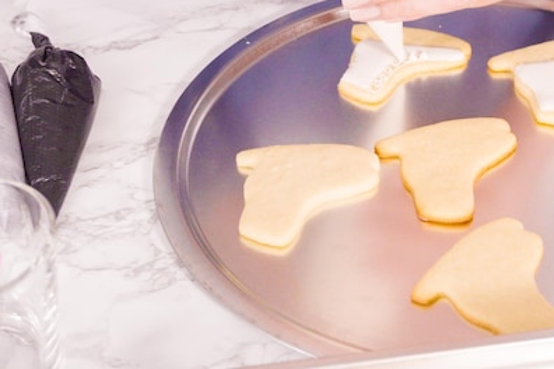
**Judging from the image, how far is the undecorated cookie at (493, 280) from the stainless steel tray at (529, 185)? I need it in centimeters. Roughly is fine.**
9 cm

**The stainless steel tray at (529, 185): less than 180 cm from camera?**
yep

**I want to know how far the undecorated cookie at (493, 280) is from the camera. I need it in centimeters. Roughly is fine.**
87 cm

**Taking 200 cm as the threshold, is the black piping bag at (53, 115) beyond it from the camera?**
nope

**How distant is the black piping bag at (53, 115) from the surface at (136, 90)? I need it in centimeters. Roughly is fine.**
8 cm

**distance camera the surface at (90, 171)
I need it in centimeters. Roughly is fine.**
96 cm

**What's the camera depth reading for the surface at (84, 269)? I need it in centimeters. Roughly is fine.**
90 cm

**So how far is the surface at (90, 171) from the surface at (84, 269)? I need it in centimeters. Roughly is fine.**
9 cm

